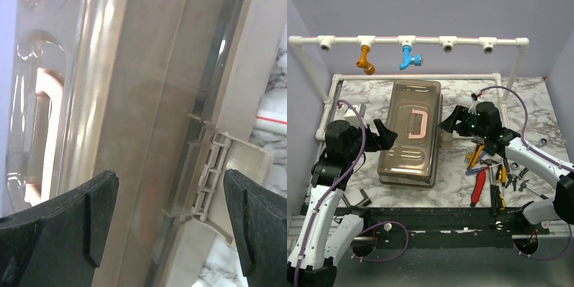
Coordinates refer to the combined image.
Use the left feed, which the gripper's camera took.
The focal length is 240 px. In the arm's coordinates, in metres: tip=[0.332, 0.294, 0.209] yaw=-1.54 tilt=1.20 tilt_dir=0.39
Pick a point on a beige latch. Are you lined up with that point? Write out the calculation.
Beige latch: pixel (216, 173)
Spot straight below the gripper: (275, 181)
Offset right in the picture ≈ -0.011 m
Offset up in the picture ≈ 0.005 m
Picture right, in the arm's axes = (cos(yaw), sin(yaw)) = (cos(-1.54), sin(-1.54)) = (0.031, -1.000)
Picture up, in the arm's axes = (-sin(yaw), cos(yaw)) = (1.000, 0.031)
Move = offset right × picture right + offset up × picture up = -0.011 × (0.031, -1.000) + 0.005 × (1.000, 0.031) = (0.005, 0.011) m
New position = tip + move = (0.332, 0.294) + (0.005, 0.011) = (0.337, 0.305) m
Distance to move = √(0.005² + 0.011²) = 0.012 m
Lined up (within 0.02 m)? 0.012 < 0.02, so yes
